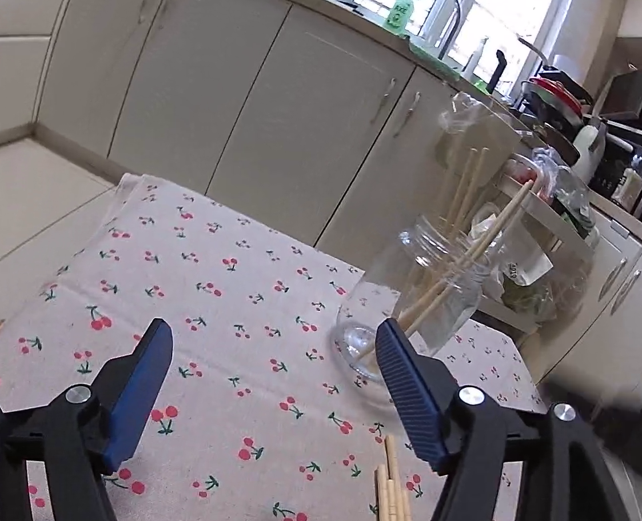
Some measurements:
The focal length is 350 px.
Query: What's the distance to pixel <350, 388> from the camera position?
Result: Maybe 0.242 meters.
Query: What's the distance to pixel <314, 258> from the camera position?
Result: Maybe 0.365 meters.
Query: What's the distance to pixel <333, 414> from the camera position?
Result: Maybe 0.213 meters.
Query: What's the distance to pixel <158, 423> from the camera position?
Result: Maybe 0.146 meters.
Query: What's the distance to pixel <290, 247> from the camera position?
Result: Maybe 0.358 meters.
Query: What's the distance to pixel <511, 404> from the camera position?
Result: Maybe 0.327 meters.
